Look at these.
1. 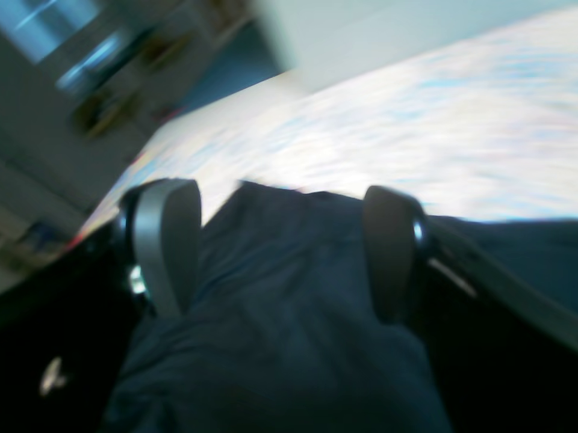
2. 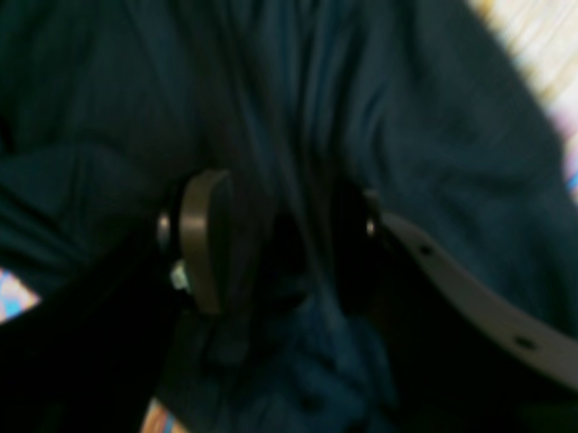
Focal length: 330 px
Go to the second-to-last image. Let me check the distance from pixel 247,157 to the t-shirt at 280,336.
357 millimetres
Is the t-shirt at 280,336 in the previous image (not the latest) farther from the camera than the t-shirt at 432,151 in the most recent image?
yes
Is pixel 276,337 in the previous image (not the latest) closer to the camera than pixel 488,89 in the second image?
no
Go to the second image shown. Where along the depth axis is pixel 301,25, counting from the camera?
184 millimetres
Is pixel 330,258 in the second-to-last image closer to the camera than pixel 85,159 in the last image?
no
